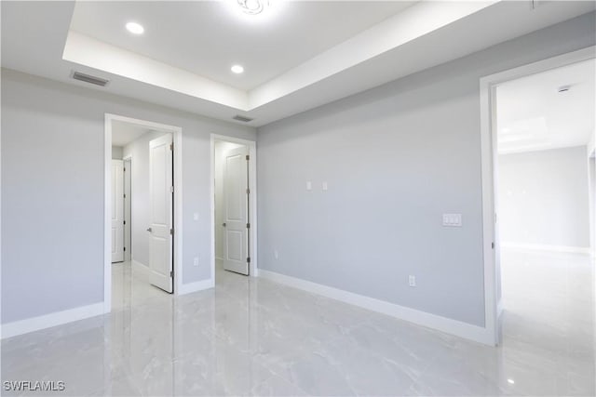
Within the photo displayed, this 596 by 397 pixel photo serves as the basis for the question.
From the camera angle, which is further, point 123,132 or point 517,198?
point 517,198

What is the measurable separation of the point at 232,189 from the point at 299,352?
3.71 meters

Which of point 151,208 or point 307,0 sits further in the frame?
point 151,208

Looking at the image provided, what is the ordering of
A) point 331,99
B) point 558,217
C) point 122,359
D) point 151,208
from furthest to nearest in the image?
point 558,217 → point 151,208 → point 331,99 → point 122,359

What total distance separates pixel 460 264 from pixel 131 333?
3.48 meters

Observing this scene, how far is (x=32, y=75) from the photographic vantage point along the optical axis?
3.05 meters

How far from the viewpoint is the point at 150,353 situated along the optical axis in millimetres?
2494

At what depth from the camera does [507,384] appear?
80.0 inches

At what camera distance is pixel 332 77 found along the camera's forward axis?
3252mm

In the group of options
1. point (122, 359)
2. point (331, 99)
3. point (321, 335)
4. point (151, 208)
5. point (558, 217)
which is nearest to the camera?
point (122, 359)

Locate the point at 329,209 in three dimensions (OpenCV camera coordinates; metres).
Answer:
(0.46, 0.16, 4.09)

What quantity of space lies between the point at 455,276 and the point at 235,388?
2317mm

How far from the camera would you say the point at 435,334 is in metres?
2.85

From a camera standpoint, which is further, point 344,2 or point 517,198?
point 517,198

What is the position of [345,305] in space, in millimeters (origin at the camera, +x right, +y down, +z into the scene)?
(627, 1427, 3705)

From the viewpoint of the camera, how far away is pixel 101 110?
3518 mm

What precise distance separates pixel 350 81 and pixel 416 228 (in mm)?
1899

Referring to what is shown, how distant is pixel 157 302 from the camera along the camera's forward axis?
3.86 metres

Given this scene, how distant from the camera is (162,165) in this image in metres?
4.57

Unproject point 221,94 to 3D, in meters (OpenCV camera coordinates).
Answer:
(-1.11, -1.50, 4.00)

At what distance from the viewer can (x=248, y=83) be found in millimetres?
4023

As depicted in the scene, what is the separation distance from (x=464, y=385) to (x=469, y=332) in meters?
0.85

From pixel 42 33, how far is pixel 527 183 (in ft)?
36.0
